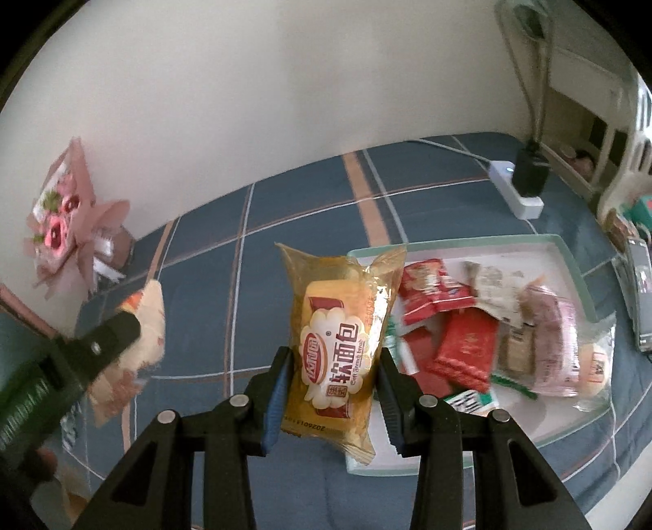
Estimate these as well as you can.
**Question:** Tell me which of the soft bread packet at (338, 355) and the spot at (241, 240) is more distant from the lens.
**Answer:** the spot at (241, 240)

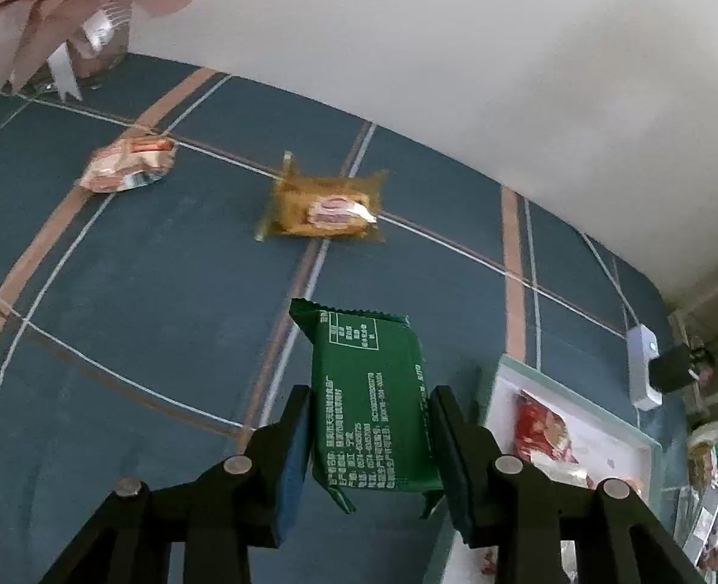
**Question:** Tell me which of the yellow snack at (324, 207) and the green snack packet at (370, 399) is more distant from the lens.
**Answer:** the yellow snack

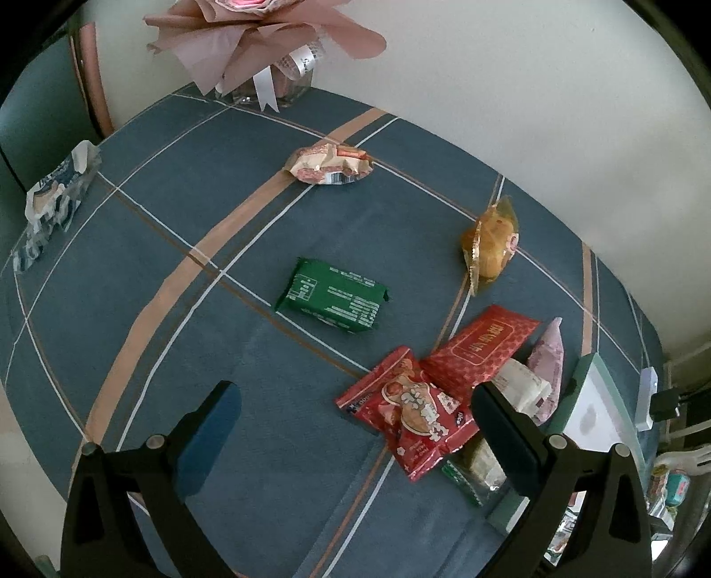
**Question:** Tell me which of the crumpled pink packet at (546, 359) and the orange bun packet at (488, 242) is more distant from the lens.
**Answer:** the orange bun packet

